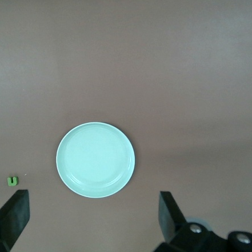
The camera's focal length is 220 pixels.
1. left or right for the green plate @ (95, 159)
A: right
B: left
B
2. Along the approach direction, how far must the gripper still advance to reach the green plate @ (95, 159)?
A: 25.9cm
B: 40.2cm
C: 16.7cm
B
